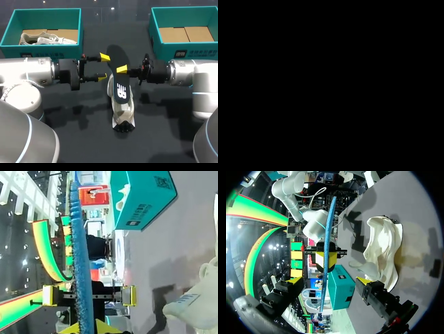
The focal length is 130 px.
[request] I want to know how far pixel (44,254) is from the camera. Roughly is fine. Answer in a sentence.
[reply] The depth is 24 ft.
[request] I want to know how far pixel (90,207) is from the camera. Roughly is fine. Answer in a sentence.
[reply] The depth is 25 ft.
[request] I want to know how far pixel (30,260) is from the camera. Roughly is fine. Answer in a sentence.
[reply] The depth is 22 ft.
[request] I want to know how far pixel (60,202) is from the camera. Roughly is fine. Answer in a sentence.
[reply] The depth is 28 ft.
[request] I want to know how far pixel (61,173) is from the camera. Roughly is fine. Answer in a sentence.
[reply] The depth is 27 ft.
